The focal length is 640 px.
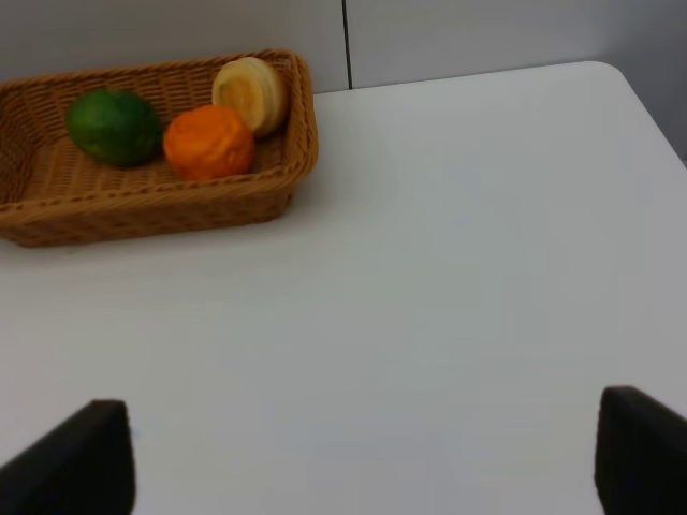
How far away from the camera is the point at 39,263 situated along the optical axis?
53.5 cm

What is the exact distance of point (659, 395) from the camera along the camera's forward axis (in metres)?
0.41

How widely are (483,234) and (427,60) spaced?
237mm

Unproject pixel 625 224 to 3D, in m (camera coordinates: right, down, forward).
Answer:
(0.225, -0.029, 0.516)

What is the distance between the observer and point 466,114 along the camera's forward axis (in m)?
0.64

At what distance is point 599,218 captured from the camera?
20.58 inches

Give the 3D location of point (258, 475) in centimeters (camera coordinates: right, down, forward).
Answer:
(-5.0, 12.8, 39.0)

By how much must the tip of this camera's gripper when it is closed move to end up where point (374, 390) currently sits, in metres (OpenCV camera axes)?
(0.017, 0.054, 0.306)

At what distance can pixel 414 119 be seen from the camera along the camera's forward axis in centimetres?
64.1

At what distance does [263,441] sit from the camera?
0.41 m

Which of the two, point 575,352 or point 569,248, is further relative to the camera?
point 569,248

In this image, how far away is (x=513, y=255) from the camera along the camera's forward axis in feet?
1.64

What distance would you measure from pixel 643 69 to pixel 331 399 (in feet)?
1.72

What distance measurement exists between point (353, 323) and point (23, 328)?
0.25 meters

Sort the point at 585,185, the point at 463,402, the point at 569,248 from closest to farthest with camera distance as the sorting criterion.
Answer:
the point at 463,402
the point at 569,248
the point at 585,185

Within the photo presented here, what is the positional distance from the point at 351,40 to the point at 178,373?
1.227 feet

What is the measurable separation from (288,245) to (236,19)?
235mm

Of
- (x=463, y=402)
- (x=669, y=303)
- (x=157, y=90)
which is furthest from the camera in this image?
(x=157, y=90)

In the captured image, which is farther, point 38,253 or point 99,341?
point 38,253

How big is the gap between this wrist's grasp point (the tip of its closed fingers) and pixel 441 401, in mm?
307

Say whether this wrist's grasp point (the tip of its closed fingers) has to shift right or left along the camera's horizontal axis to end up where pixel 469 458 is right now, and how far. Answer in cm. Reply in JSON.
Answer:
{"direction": "right", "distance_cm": 7.2}

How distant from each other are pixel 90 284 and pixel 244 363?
15.5 centimetres

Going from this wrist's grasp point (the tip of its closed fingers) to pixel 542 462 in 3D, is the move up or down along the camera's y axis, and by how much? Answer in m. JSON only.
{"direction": "down", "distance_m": 0.087}

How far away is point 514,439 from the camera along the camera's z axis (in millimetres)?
394

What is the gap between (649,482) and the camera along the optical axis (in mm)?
99

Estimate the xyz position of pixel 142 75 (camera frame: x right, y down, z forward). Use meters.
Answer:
(-0.184, -0.172, 0.602)

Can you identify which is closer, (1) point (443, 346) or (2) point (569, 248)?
(1) point (443, 346)
